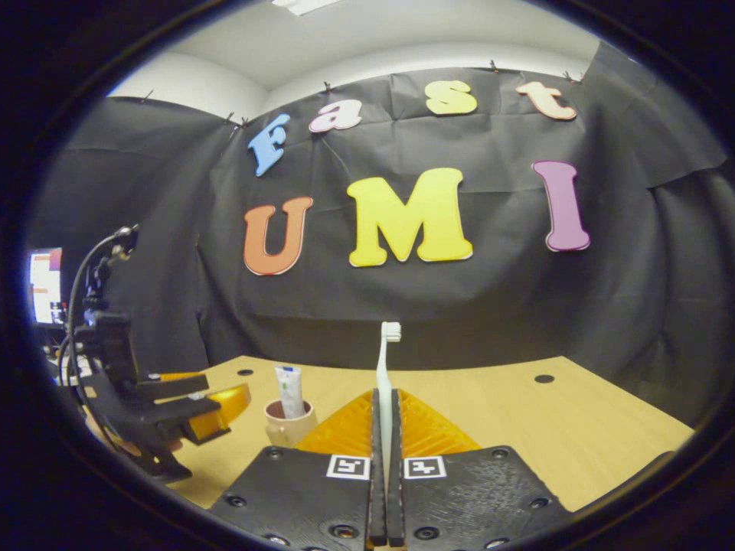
Ranking the cup at <289, 425> and point <313, 311> by distance from the camera, which comes out farther? Answer: point <313, 311>
does point <418, 371> exceed 40 cm in distance from the camera Answer: yes
Which is closer: point <255, 185>, point <400, 428>? Answer: point <400, 428>
Distance from camera to point <266, 172> minus distance to point <548, 391>: what is it? Answer: about 56.4 cm
Give me the depth of point <285, 183>. Answer: about 89.8 cm
Estimate the distance that separates point <255, 185> and the cup at <289, 425>. Answer: about 105.6 cm
